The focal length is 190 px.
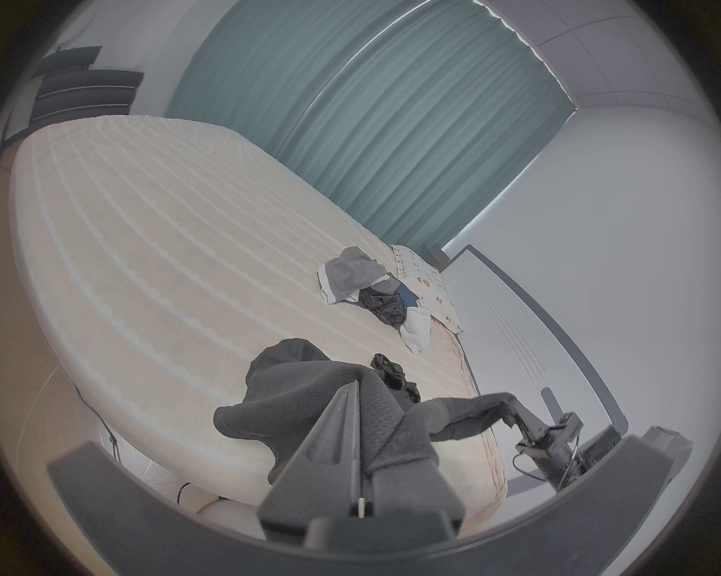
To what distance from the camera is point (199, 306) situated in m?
0.262

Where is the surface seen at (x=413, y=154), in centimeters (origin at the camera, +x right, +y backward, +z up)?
(44.4, -137.4, 109.2)

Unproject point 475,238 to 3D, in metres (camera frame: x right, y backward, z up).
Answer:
(0.944, -1.417, 0.404)

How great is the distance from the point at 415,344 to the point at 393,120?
1640 millimetres

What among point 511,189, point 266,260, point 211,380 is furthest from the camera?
point 511,189

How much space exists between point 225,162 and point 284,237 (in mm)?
511

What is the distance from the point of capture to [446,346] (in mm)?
856

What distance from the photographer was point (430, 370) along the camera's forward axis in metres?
0.616

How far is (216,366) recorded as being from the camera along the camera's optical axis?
0.749 ft

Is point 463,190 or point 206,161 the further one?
point 463,190

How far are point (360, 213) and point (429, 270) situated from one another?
0.801 meters

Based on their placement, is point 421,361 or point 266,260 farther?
point 421,361

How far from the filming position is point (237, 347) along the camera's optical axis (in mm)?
270

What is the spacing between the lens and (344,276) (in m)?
0.536

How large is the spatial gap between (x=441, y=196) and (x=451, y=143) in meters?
0.461

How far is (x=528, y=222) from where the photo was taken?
38.85 inches

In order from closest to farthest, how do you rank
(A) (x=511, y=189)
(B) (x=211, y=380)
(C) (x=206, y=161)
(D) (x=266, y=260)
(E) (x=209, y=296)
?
(B) (x=211, y=380) < (E) (x=209, y=296) < (D) (x=266, y=260) < (C) (x=206, y=161) < (A) (x=511, y=189)

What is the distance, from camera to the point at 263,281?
400 millimetres

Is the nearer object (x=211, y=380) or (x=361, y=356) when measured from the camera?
(x=211, y=380)

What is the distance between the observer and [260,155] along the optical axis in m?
1.033

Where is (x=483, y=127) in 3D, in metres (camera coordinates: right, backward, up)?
(1.038, -1.162, 1.342)

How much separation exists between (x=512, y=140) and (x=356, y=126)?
4.507 feet

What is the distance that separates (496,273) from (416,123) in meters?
1.294
